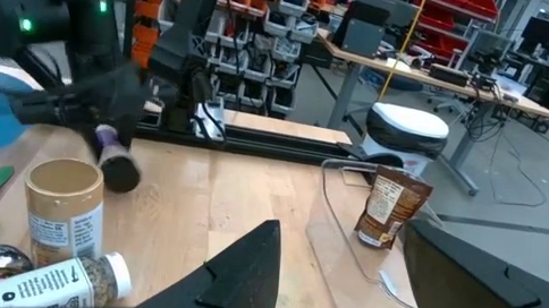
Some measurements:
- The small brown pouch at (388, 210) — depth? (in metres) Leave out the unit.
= 0.49
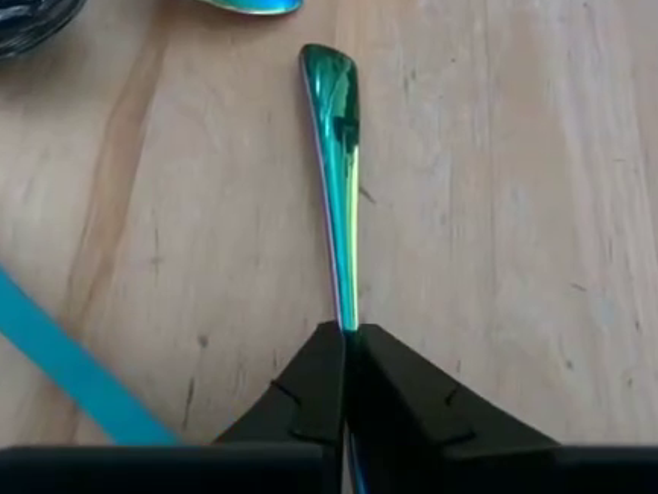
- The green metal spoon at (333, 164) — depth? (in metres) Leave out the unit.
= 0.10
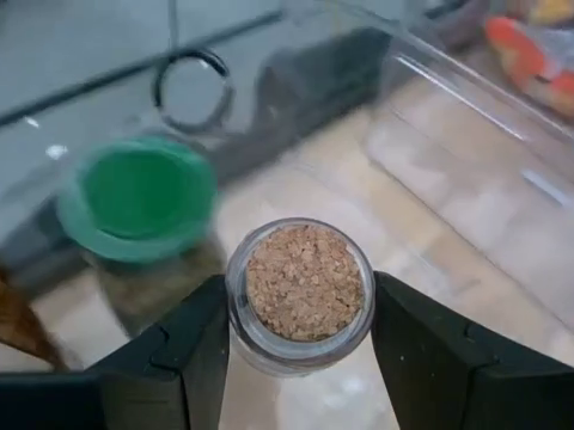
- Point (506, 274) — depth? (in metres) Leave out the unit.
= 0.24
